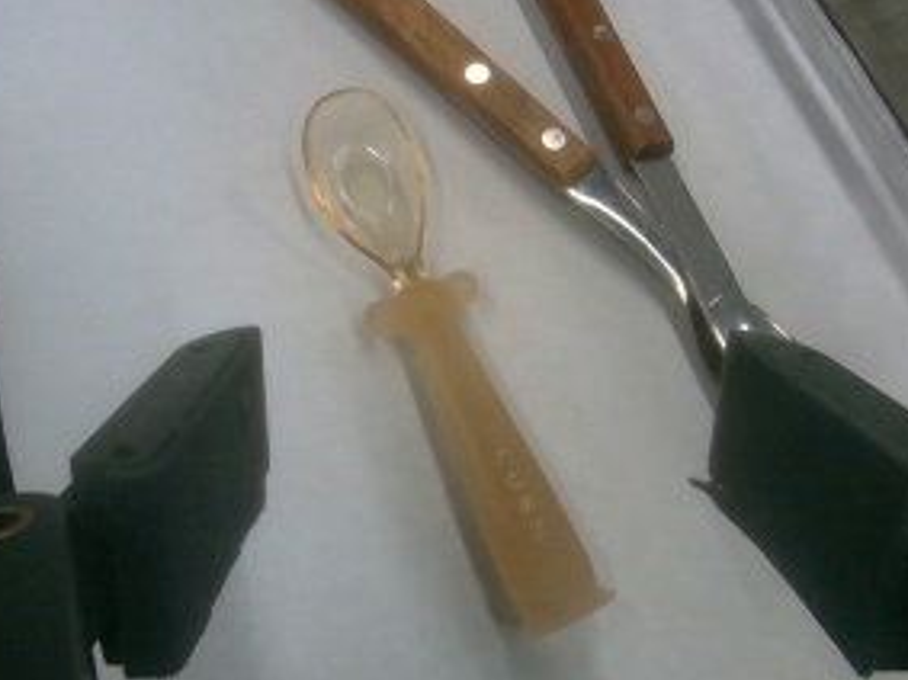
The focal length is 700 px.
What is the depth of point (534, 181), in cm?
18.3
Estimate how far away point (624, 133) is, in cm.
17.7
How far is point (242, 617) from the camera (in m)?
0.147
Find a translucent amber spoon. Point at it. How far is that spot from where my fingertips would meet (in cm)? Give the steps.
Where the fingertips would meet: pixel (480, 364), depth ≈ 11.2 cm
Translucent amber spoon: pixel (364, 155), depth ≈ 18.2 cm
Ahead = object depth − fingertip depth = 18.2 − 11.2 = 7.0 cm
Right of the fingertips ≈ -2.5 cm
Down from the fingertips ≈ -5.1 cm
Distance = √(ahead² + right² + down²) = √(7.0² + (-2.5)² + (-5.1)²) = 9.0 cm
